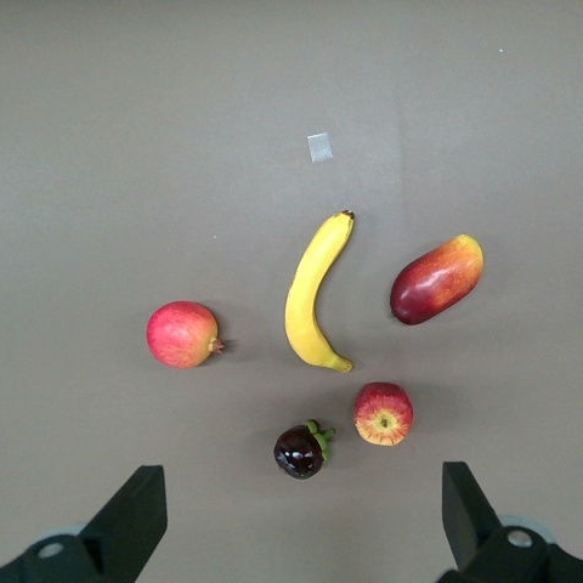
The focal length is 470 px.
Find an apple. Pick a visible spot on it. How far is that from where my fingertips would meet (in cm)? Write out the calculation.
Where the fingertips would meet: pixel (307, 474), depth ≈ 16.4 cm
Apple: pixel (383, 414), depth ≈ 51.6 cm
Forward = object depth - fingertip depth = 51.6 - 16.4 = 35.2 cm
Right of the fingertips ≈ 6.1 cm
Down from the fingertips ≈ 6.7 cm
Distance = sqrt(forward^2 + right^2 + down^2) = sqrt(35.2^2 + 6.1^2 + 6.7^2) = 36.3 cm
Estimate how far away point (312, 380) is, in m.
0.58
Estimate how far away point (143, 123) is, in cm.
54.5
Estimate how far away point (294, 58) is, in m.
0.53
